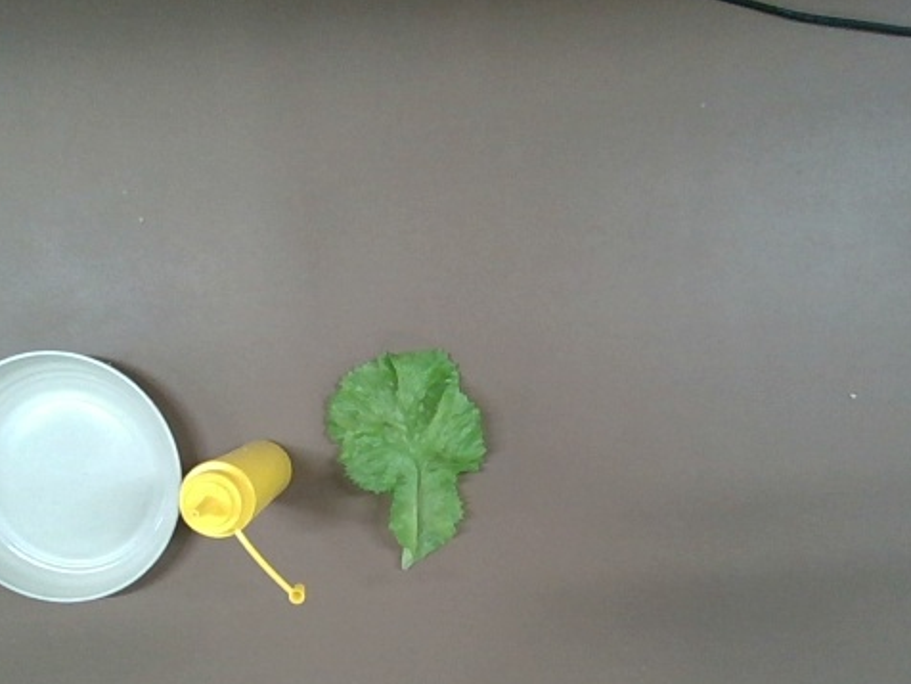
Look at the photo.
Toward the yellow squeeze bottle seen at (x=226, y=491), how far does the green lettuce leaf seen at (x=404, y=426) need to go in each camera direction: left/right, up/down, forward/back? A rough figure will do.

11 cm to the left, 4 cm down, 12 cm back

Is the green lettuce leaf too wide to go between the gripper's fingers at their full opening of 20 cm?

No

